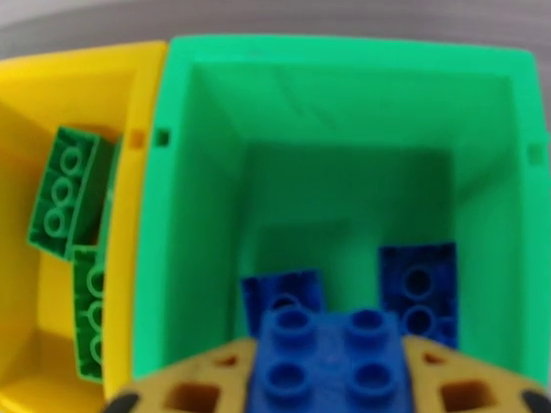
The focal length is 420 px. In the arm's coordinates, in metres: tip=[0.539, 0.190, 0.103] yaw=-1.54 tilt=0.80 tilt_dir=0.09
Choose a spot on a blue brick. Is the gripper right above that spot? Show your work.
Blue brick: pixel (416, 273)
Going straight down, the gripper lands at: (343, 358)
Error right in the picture ~ 0.027 m
Error up in the picture ~ 0.022 m
Picture right, in the arm's axes = (cos(yaw), sin(yaw)) = (cos(-1.54), sin(-1.54)) = (0.031, -1.000)
Picture up, in the arm's axes = (-sin(yaw), cos(yaw)) = (1.000, 0.031)
Move = error right * picture right + error up * picture up = 0.027 * (0.031, -1.000) + 0.022 * (1.000, 0.031) = (0.023, -0.026) m
Target = tip + move = (0.539, 0.190) + (0.023, -0.026) = (0.562, 0.164) m
Distance to move = sqrt(0.023**2 + (-0.026)**2) = 0.035 m
Lined up (within 0.02 m)? 0.035 >= 0.02, so no
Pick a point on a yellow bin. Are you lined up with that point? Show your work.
Yellow bin: pixel (5, 290)
Going straight down, the gripper lands at: (343, 358)
Error right in the picture ~ -0.173 m
Error up in the picture ~ -0.001 m
Picture right, in the arm's axes = (cos(yaw), sin(yaw)) = (cos(-1.54), sin(-1.54)) = (0.031, -1.000)
Picture up, in the arm's axes = (-sin(yaw), cos(yaw)) = (1.000, 0.031)
Move = error right * picture right + error up * picture up = -0.173 * (0.031, -1.000) + (-0.001) * (1.000, 0.031) = (-0.006, 0.173) m
Target = tip + move = (0.539, 0.190) + (-0.006, 0.173) = (0.533, 0.363) m
Distance to move = sqrt((-0.006)**2 + 0.173**2) = 0.173 m
Lined up (within 0.02 m)? 0.173 >= 0.02, so no
